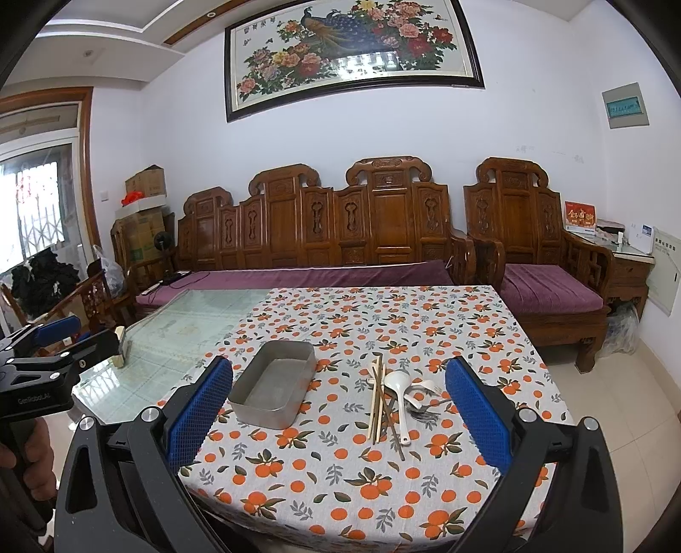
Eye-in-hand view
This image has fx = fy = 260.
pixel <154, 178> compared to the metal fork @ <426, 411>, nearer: The metal fork @ <426, 411>
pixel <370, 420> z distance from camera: 410 millimetres
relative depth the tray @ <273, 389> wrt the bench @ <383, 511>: 254 millimetres
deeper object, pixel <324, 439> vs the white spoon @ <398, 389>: The white spoon @ <398, 389>
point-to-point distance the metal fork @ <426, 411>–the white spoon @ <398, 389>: 66 millimetres
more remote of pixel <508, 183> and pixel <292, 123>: Pixel <292, 123>
